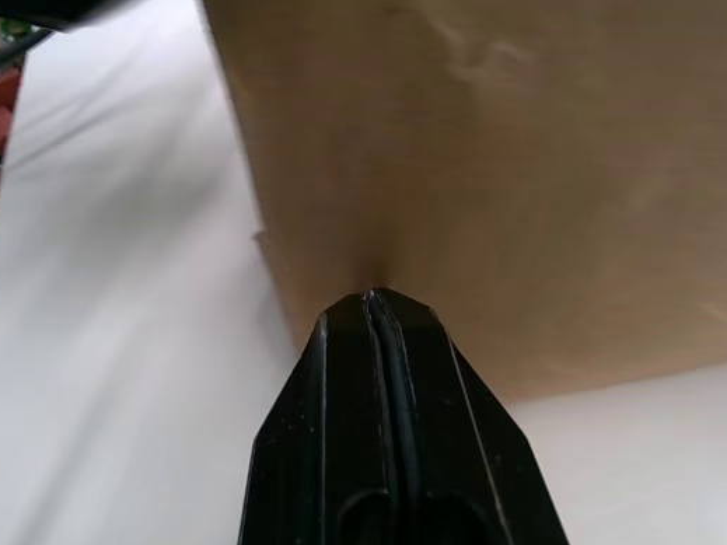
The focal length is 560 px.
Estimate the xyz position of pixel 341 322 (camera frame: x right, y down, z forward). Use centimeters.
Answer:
(-0.3, 0.7, 7.7)

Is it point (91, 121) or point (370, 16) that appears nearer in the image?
point (370, 16)

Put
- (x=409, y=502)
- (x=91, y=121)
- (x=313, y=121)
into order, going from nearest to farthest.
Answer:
(x=409, y=502) < (x=313, y=121) < (x=91, y=121)

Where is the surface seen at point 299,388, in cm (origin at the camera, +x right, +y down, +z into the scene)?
(-0.8, 1.4, 6.8)

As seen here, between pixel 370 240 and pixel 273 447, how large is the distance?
0.135 ft

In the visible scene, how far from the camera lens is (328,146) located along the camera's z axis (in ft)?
0.27

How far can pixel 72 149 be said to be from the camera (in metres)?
0.25

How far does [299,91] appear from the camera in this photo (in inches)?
3.06

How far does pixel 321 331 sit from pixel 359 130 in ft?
0.10

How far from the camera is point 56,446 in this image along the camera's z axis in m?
0.15

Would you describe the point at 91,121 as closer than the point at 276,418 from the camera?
No

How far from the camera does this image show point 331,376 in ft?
0.22

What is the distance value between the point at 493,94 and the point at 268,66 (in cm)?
3.2

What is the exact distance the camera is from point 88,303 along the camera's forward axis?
0.19 m

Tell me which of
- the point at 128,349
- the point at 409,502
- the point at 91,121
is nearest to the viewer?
the point at 409,502

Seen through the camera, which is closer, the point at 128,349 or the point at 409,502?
the point at 409,502

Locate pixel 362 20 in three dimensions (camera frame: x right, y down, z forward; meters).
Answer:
(0.000, -0.033, 0.071)

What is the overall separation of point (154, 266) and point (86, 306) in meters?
0.03

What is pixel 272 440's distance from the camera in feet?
0.20

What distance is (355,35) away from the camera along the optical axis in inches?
2.82

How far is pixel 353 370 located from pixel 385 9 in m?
0.05

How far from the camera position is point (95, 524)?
5.50 inches
